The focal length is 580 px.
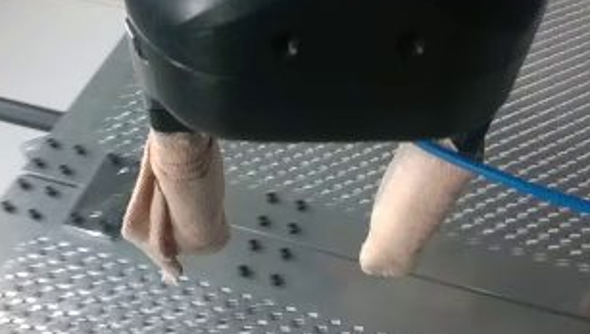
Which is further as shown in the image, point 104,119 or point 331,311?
point 104,119

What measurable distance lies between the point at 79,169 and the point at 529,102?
20.18 inches

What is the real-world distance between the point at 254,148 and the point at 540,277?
30.6cm

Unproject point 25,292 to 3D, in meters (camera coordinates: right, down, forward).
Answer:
(-0.235, 0.110, 0.497)

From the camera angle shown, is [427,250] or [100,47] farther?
[100,47]

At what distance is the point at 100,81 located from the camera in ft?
2.255

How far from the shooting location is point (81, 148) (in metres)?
0.613

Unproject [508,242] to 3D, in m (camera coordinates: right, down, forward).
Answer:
(0.202, 0.072, 0.563)

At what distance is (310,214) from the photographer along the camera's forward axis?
573 mm

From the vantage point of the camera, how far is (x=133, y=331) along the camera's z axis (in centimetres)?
48.1

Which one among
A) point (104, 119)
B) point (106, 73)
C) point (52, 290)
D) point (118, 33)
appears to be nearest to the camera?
point (52, 290)

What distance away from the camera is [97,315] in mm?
487

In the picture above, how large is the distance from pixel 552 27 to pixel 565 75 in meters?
0.102

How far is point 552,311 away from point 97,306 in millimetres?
396

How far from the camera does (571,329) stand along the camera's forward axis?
1.655ft

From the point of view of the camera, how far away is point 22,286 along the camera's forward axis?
501 mm

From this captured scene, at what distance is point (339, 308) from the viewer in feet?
1.656

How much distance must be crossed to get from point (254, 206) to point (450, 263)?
193mm

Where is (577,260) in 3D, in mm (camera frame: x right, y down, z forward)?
(263, 87, 554)

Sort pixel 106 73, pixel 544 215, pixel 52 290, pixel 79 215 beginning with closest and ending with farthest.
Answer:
pixel 52 290, pixel 79 215, pixel 544 215, pixel 106 73

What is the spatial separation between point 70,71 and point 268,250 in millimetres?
1373

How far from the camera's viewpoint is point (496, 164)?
0.632 m
